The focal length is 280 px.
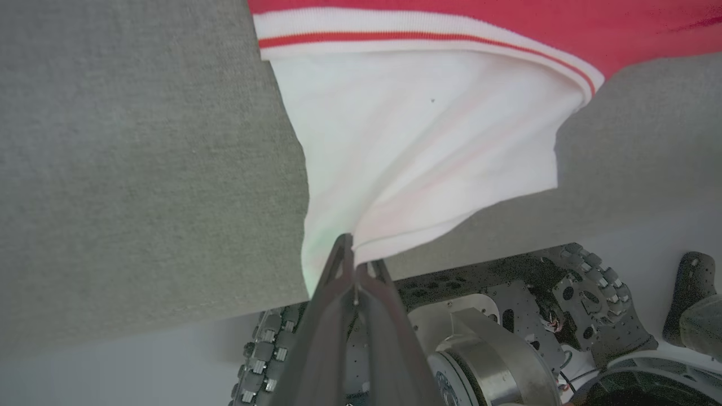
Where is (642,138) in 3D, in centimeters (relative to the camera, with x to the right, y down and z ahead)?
(20.0, -4.1, 18.8)

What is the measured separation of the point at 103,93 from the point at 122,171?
3.8cm

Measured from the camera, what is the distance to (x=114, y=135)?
0.134 m

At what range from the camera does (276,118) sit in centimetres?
14.4

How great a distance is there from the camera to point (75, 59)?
124 mm

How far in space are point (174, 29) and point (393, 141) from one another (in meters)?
0.118

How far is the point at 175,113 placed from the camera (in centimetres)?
13.6

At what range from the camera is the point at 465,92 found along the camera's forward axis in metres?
0.146

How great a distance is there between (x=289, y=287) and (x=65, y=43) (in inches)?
6.62

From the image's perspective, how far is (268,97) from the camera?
0.141m

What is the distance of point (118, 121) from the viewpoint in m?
0.133

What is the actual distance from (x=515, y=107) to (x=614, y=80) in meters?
0.080

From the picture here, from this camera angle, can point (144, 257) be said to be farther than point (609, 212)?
No

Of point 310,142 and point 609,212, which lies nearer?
point 310,142

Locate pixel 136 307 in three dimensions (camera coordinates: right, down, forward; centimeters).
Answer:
(-13.2, 6.5, 15.8)

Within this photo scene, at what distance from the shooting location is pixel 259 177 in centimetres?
14.9

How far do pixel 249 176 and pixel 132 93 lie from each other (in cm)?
6.7

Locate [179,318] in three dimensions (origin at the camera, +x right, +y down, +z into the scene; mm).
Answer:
(-110, 74, 165)

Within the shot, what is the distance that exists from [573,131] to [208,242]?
0.775 feet

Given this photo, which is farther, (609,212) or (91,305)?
(609,212)

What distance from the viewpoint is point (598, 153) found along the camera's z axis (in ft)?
0.621
